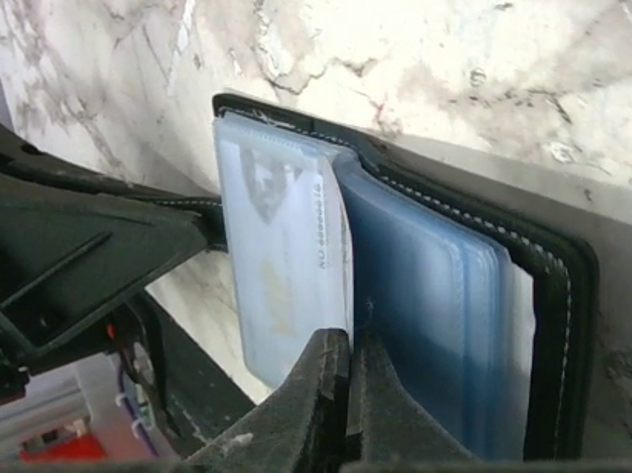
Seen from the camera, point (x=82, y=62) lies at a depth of 37.1 centimeters.
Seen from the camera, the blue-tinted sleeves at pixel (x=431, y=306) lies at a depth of 13.5 centimeters.
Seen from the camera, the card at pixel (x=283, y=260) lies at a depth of 19.5 centimeters.
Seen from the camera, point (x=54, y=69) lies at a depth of 43.3 centimeters.
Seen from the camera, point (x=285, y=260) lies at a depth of 19.4 centimeters.
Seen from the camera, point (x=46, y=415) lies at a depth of 77.8 centimeters.
